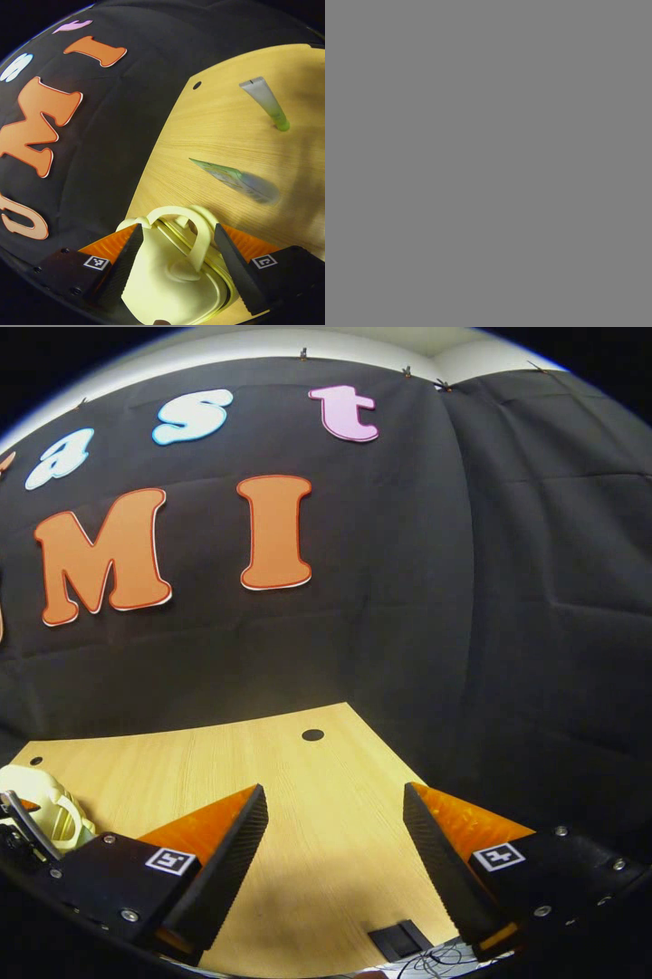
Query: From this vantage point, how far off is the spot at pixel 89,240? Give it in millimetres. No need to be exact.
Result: 575 mm
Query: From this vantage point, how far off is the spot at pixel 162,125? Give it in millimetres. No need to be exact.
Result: 674 mm
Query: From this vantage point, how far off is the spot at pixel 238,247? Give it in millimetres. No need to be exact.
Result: 82 mm
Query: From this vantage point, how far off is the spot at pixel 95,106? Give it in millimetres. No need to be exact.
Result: 502 mm
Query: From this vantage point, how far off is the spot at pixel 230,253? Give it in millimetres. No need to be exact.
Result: 81 mm
